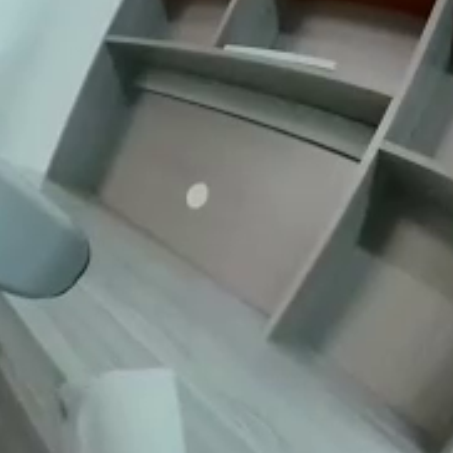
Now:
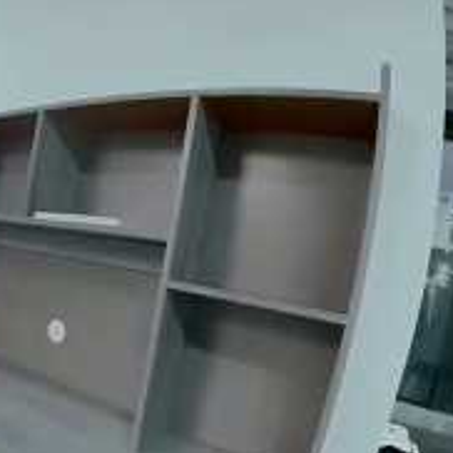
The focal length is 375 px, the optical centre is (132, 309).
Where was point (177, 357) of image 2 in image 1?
[343, 255]
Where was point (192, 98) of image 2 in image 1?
out of view
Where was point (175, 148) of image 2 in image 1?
[402, 29]
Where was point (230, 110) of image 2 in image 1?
out of view
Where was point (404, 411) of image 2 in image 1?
out of view
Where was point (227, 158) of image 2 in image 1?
out of view
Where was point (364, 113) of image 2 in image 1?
out of view
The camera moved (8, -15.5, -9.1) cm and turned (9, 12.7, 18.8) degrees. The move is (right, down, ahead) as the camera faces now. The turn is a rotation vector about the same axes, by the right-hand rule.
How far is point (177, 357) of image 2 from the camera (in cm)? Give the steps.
Same point in image 1: (343, 255)
Lens distortion: too large to triangulate
Estimated depth ≈ 63.4 cm
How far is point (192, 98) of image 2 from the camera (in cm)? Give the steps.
Same point in image 1: out of view, so can't triangulate
Estimated depth ≈ 49.7 cm
